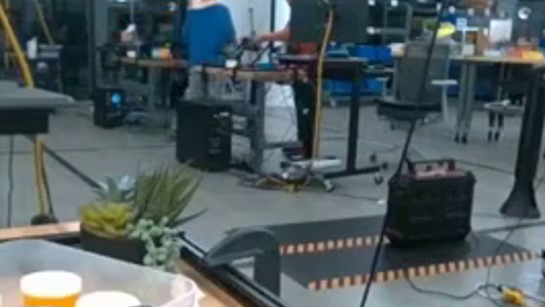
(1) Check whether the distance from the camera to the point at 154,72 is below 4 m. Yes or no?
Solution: No
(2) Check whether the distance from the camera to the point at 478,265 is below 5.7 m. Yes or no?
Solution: Yes
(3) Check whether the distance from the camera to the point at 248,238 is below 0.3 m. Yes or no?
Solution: No
